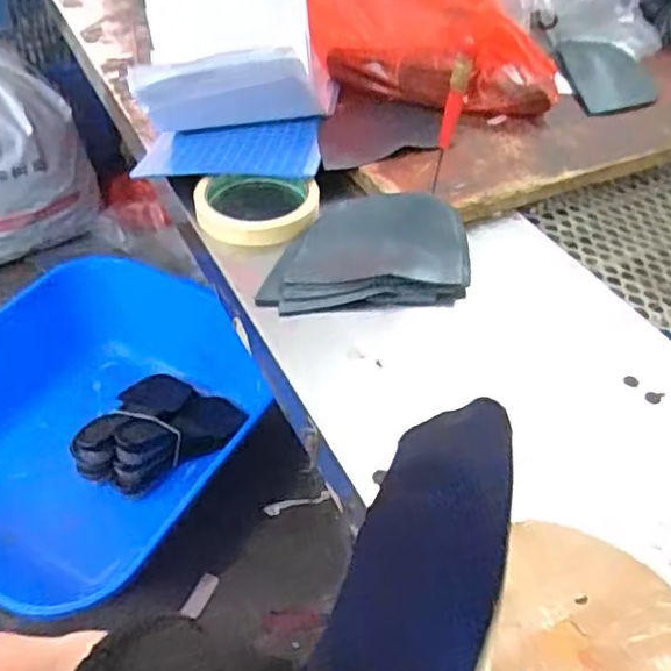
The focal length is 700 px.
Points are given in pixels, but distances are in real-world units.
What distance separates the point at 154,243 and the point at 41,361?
1.627 ft

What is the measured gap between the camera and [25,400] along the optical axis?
4.085 feet

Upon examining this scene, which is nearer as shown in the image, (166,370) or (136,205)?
(166,370)

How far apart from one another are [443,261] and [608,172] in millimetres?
205

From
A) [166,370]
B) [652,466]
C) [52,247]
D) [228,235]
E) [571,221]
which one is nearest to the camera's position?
[652,466]

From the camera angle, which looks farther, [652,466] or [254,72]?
[254,72]

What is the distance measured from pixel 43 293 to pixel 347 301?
38.40 inches

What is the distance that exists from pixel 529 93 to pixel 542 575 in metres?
0.426

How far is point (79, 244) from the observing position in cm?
159.7

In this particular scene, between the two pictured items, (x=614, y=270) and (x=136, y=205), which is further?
(x=136, y=205)

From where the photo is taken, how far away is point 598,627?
12.26 inches

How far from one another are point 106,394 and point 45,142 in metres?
0.536

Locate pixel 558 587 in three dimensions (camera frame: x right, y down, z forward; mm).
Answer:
(104, 118, 325)

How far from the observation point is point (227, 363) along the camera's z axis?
132.6 cm

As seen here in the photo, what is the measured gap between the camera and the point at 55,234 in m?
1.554

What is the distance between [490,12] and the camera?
599 millimetres

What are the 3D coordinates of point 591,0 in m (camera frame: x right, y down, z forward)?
(0.249, -0.326, 0.678)

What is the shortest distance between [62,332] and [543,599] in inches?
44.82

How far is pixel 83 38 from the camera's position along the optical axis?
29.99 inches

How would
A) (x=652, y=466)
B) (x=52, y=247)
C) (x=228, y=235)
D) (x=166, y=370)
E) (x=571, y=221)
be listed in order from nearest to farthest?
(x=652, y=466), (x=228, y=235), (x=571, y=221), (x=166, y=370), (x=52, y=247)

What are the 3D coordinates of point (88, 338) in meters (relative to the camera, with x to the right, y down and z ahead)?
(-0.461, 0.006, 1.298)

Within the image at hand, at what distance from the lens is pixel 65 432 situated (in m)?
1.259

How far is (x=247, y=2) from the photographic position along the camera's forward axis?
0.532 metres
